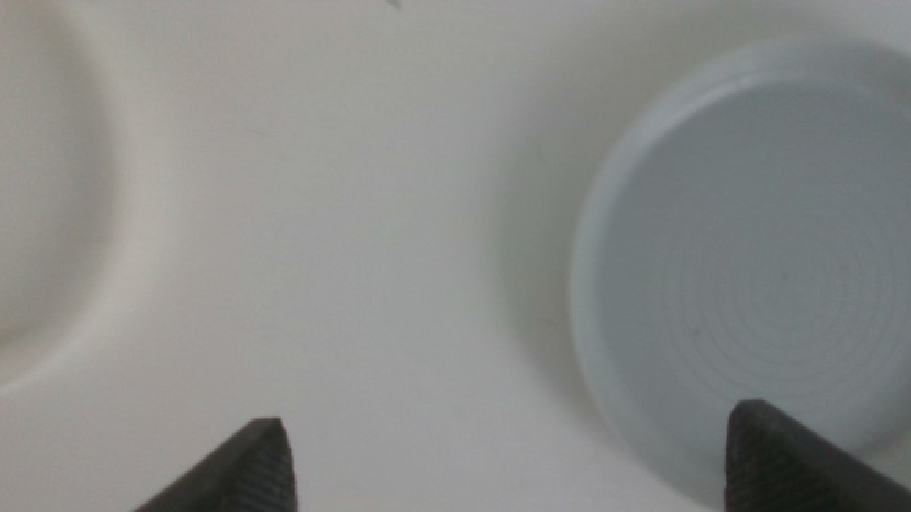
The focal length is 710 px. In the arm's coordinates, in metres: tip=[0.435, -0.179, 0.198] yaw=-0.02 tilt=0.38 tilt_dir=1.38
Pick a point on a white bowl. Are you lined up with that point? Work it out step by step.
White bowl: pixel (40, 203)
Where the gripper would land: (482, 353)
Error right in the image ≈ -0.164 m
Error up in the image ≈ 0.066 m
Image right, in the arm's axes = (cos(yaw), sin(yaw)) = (cos(-0.02), sin(-0.02)) = (1.000, -0.020)
Image up, in the arm's axes = (-sin(yaw), cos(yaw)) = (0.020, 1.000)
Move = error right × image right + error up × image up = -0.164 × (1.000, -0.020) + 0.066 × (0.020, 1.000) = (-0.163, 0.069) m
Goal = tip + move = (0.435, -0.179) + (-0.163, 0.069) = (0.272, -0.110) m
Distance to move = √((-0.163)² + 0.069²) = 0.177 m
Lined up (within 0.02 m)? 0.177 ≥ 0.02, so no
